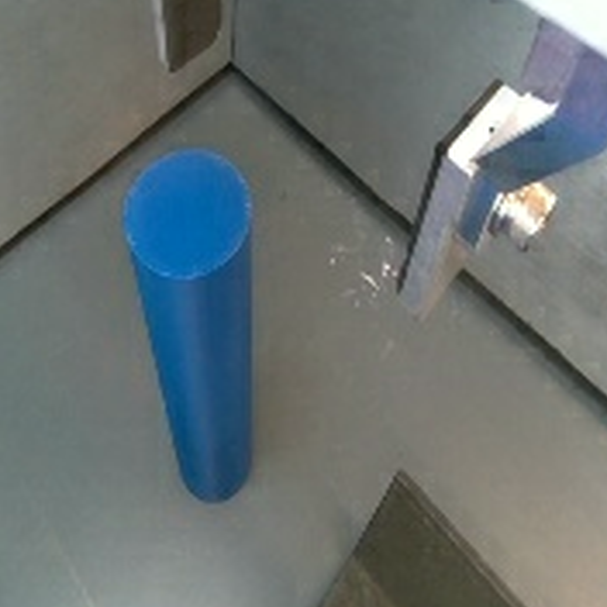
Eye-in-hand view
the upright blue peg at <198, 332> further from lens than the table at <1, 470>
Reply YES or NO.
NO
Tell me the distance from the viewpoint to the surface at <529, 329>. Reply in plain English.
It's roughly 13.5 inches from the lens.
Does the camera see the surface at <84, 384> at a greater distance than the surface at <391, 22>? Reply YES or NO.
NO
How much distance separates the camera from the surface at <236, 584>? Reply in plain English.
The camera is 10.5 inches from the surface at <236, 584>.
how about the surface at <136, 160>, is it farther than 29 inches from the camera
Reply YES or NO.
NO
